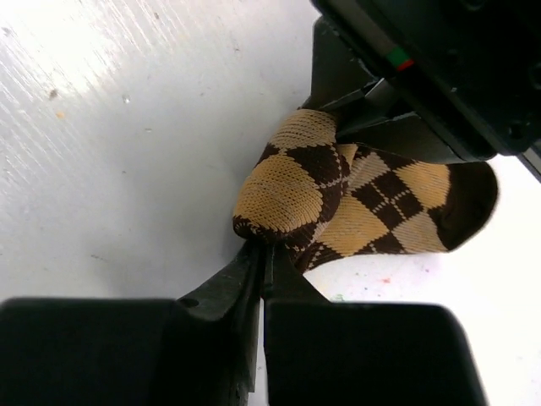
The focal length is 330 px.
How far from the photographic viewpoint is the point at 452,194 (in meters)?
0.216

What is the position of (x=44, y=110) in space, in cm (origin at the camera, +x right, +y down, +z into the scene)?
(-8.3, -3.2, 11.7)

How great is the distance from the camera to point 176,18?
0.137m

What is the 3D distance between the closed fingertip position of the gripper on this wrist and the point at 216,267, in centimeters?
2.7

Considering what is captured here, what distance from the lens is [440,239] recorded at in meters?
0.213

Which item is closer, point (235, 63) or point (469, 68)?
point (469, 68)

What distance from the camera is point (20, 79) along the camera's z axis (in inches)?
4.45

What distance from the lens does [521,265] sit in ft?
0.999

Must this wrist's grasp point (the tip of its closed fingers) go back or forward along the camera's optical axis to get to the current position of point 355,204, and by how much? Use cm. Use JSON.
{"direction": "forward", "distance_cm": 3.0}

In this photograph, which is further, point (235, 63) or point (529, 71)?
point (235, 63)

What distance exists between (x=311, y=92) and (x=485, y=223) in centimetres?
15.9

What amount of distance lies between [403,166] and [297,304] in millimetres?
184

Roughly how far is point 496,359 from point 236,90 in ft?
1.056

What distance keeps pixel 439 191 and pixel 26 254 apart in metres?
0.216

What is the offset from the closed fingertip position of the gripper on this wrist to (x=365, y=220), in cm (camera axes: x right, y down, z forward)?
(5.4, -0.8, 3.4)

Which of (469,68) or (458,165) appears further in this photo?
(458,165)

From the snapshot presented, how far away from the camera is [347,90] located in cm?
11.2

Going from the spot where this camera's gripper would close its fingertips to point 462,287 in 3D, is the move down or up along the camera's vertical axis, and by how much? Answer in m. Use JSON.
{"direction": "down", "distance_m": 0.049}

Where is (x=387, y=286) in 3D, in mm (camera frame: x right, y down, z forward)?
(71, 55, 215)

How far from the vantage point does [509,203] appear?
28.5cm

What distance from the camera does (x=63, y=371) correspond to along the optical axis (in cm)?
3.0

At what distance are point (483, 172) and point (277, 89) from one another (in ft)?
0.502

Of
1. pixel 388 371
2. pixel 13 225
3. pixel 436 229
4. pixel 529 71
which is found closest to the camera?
pixel 388 371

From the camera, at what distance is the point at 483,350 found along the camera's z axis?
0.282 m

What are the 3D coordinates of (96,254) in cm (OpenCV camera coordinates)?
(-7.1, 2.1, 12.9)

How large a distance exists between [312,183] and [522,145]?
0.244 feet

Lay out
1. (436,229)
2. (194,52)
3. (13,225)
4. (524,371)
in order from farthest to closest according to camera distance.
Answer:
1. (524,371)
2. (436,229)
3. (194,52)
4. (13,225)
